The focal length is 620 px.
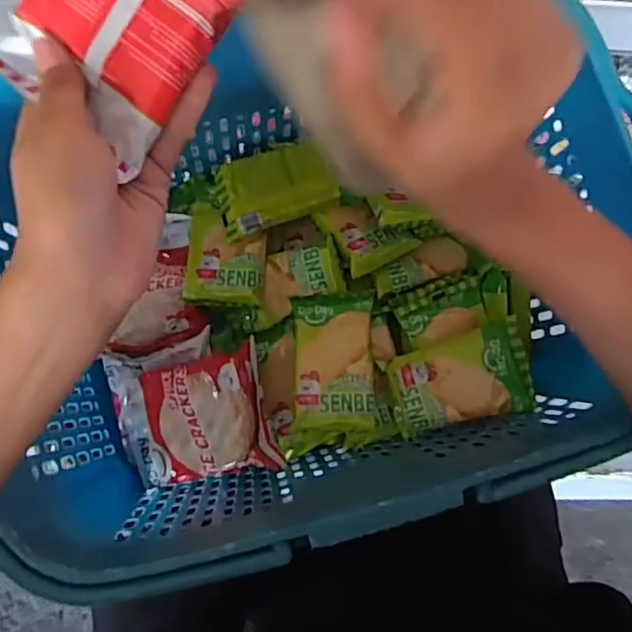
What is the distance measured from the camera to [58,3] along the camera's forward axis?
268 millimetres

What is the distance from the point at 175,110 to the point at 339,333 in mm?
208

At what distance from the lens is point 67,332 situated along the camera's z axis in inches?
9.63

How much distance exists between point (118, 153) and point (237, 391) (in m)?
0.188

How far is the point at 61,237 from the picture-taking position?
235 mm

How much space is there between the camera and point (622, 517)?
105.5 centimetres

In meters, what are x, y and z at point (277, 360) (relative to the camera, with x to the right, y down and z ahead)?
(-0.028, 0.033, 0.454)

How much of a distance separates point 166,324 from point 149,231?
0.706ft

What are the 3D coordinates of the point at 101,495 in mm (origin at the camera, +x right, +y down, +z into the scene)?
(-135, 113, 391)

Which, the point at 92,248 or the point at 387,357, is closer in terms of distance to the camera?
the point at 92,248

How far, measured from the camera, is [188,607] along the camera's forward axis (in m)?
0.460

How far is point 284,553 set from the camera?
30.2 centimetres

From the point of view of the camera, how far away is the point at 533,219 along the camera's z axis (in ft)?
0.908

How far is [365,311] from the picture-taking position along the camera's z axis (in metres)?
0.439

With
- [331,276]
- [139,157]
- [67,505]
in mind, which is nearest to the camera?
[139,157]

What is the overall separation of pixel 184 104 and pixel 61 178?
0.066 meters

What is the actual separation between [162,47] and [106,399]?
293 mm

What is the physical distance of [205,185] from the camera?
0.482 m

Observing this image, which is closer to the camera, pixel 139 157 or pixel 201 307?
pixel 139 157

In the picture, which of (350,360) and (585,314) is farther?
(350,360)

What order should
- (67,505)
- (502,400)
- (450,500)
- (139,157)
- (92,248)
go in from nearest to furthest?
(92,248) → (139,157) → (450,500) → (67,505) → (502,400)

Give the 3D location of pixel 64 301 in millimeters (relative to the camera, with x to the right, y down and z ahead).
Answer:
(-97, -5, 239)
